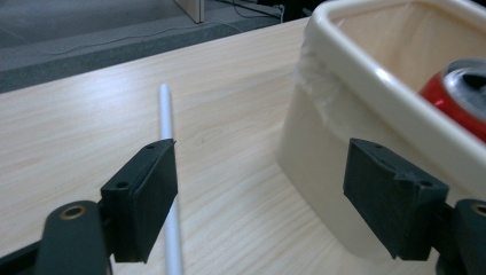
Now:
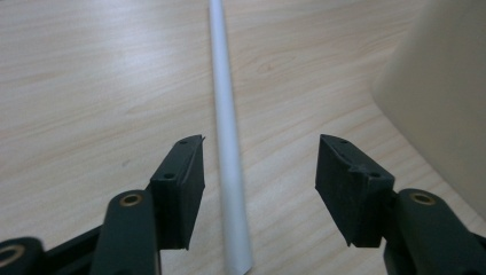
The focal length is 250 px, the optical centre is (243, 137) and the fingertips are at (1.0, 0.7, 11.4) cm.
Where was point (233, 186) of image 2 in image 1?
[172, 233]
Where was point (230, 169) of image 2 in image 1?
[171, 221]
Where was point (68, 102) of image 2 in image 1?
[52, 181]
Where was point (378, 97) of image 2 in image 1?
[279, 157]
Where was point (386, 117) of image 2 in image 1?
[283, 172]
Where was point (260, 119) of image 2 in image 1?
[194, 183]
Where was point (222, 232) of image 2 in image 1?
[165, 267]
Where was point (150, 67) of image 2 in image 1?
[114, 147]
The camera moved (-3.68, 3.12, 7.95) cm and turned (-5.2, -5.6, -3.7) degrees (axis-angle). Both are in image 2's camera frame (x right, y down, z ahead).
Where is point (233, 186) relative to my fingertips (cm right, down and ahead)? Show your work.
In image 1: (172, 233)
Lens distortion: small
Without the rotation = (172, 233) rotated by (5.2, 5.6, 3.7) degrees = (194, 202)
Disparity in x = 194 - 233 = -39 px
Pixels from centre = 194 - 243 = -49 px
Depth = (focal length · move right - pixels from centre · move ahead) / disparity = (250 · (-3.68) - (-49) · 7.95) / (-39) = (-920 - (-389.55)) / (-39) = -530.45 / (-39) = 13.6 cm
Right of the camera = (x - centre x) · depth / focal length = (233 - 243) · 13.6 / 250 = -0.5 cm
Down from the camera = (y - centre y) · depth / focal length = (186 - 137) · 13.6 / 250 = 2.7 cm
Offset = (right, down, depth) - fingertips = (-0.5, 2.7, 13.6) - (1.0, 0.7, 11.4) = (-1.5, 2.0, 2.2) cm
Is that point where the fingertips would close? no
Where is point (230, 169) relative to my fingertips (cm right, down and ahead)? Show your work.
In image 1: (171, 221)
Lens distortion: small
Without the rotation = (171, 221) rotated by (5.2, 5.6, 3.7) degrees = (194, 191)
Disparity in x = 194 - 230 = -36 px
Pixels from centre = 194 - 243 = -49 px
Depth = (focal length · move right - pixels from centre · move ahead) / disparity = (250 · (-3.68) - (-49) · 7.95) / (-36) = (-920 - (-389.55)) / (-36) = -530.45 / (-36) = 14.7 cm
Right of the camera = (x - centre x) · depth / focal length = (230 - 243) · 14.7 / 250 = -0.8 cm
Down from the camera = (y - centre y) · depth / focal length = (169 - 137) · 14.7 / 250 = 1.9 cm
Offset = (right, down, depth) - fingertips = (-0.8, 1.9, 14.7) - (1.0, 0.7, 11.4) = (-1.8, 1.2, 3.3) cm
Is that point where the fingertips would close? no
